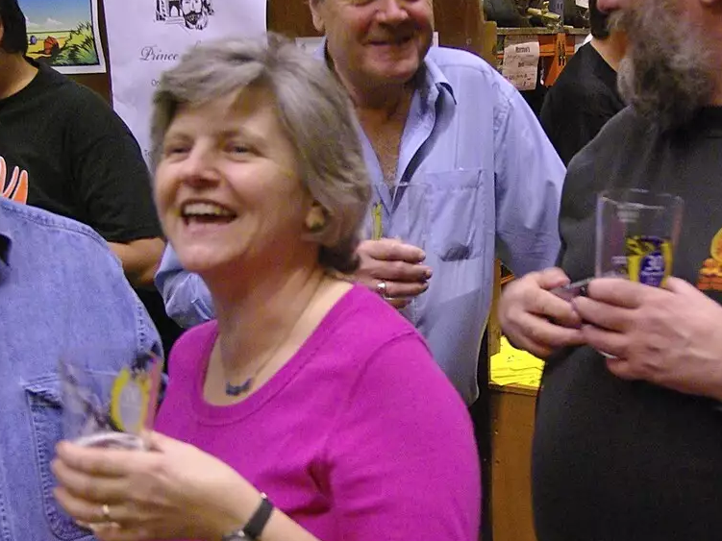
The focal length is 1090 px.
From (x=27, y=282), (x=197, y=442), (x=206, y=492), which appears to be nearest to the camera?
(x=206, y=492)

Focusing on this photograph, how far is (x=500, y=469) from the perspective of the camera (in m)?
2.71

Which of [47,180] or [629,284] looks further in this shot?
[47,180]

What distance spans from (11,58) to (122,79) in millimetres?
516

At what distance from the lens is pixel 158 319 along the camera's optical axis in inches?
119

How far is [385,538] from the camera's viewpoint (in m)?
1.19

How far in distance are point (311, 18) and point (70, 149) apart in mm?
694

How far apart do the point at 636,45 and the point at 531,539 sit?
4.74 feet

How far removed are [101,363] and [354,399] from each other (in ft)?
1.67

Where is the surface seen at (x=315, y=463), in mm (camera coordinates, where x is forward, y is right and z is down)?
(1235, -50, 218)

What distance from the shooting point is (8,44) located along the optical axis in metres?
2.84

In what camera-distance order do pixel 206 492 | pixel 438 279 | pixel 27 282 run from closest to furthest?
pixel 206 492, pixel 27 282, pixel 438 279

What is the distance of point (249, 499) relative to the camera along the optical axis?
1.08 metres

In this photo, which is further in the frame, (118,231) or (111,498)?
(118,231)

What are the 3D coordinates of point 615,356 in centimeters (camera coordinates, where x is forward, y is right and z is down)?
(147, 35, 12)

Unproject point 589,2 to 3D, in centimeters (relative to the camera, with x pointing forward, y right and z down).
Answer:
(406, 85, -100)

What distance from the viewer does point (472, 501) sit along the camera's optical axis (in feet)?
4.16

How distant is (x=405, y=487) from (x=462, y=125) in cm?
142

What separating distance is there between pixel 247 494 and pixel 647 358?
605mm

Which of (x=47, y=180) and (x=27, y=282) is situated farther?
(x=47, y=180)

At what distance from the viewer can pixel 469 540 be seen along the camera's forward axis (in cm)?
125

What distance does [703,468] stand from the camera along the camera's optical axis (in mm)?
1449

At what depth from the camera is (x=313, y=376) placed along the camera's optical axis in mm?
1281
